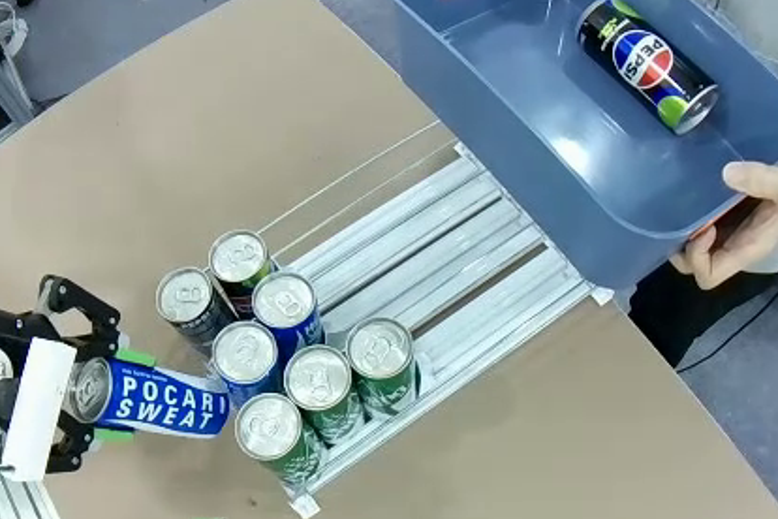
### Give the depth of the slim green aluminium beverage can at pixel (378, 341) relative to the camera.
A: 52 cm B: 24 cm C: 11 cm D: 5 cm
A: 52 cm

### Do you know how wide the slim green aluminium beverage can at pixel (378, 341) is?
A: 2 cm B: 5 cm
B: 5 cm

### Where along the depth axis is the black can at pixel (634, 53), counting from the camera?
A: 18 cm B: 77 cm C: 47 cm D: 29 cm
C: 47 cm

### I want to know how far the slim green aluminium beverage can at pixel (378, 341) is from the black can at pixel (634, 53).
A: 30 cm B: 16 cm C: 109 cm D: 58 cm
A: 30 cm

